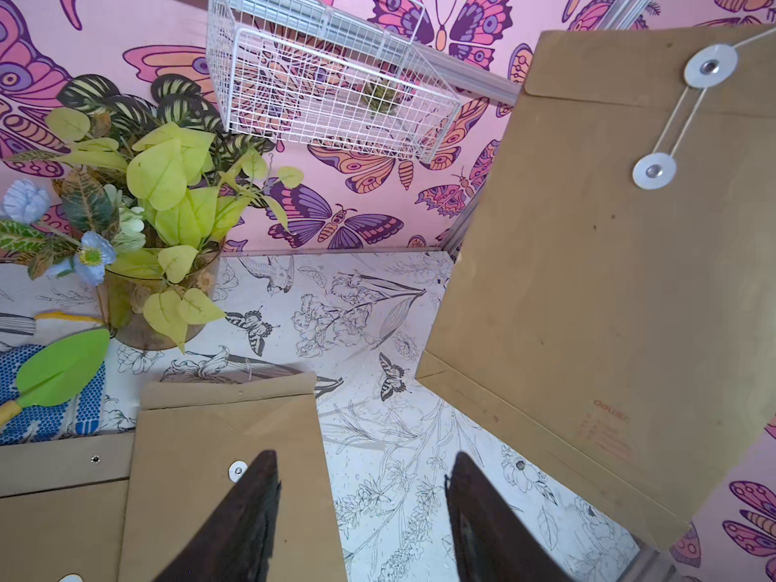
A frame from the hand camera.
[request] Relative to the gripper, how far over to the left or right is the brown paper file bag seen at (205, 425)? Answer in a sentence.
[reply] The TCP must translate sideways to align with the brown paper file bag seen at (205, 425), by 21.5 cm left.
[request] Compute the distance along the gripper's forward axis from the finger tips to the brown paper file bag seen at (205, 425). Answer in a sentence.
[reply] Looking down the gripper's axis, the fingertips are behind the brown paper file bag seen at (205, 425) by 25.0 cm.
